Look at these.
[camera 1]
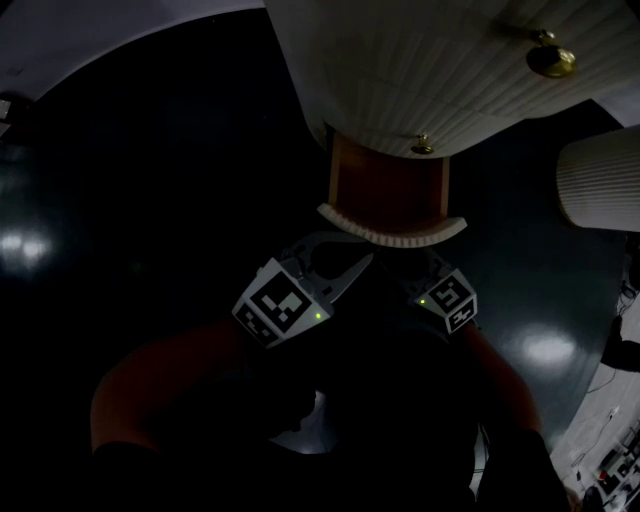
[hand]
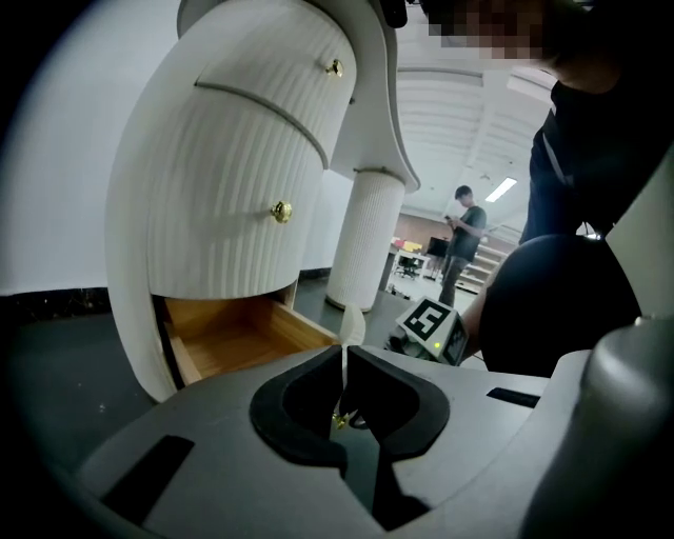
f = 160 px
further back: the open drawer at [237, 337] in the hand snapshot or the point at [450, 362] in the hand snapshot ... open drawer at [237, 337] in the hand snapshot
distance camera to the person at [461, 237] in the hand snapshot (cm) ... 145.0
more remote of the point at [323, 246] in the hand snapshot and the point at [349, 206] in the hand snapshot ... point at [323, 246] in the hand snapshot
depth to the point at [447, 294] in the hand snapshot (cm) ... 144.6
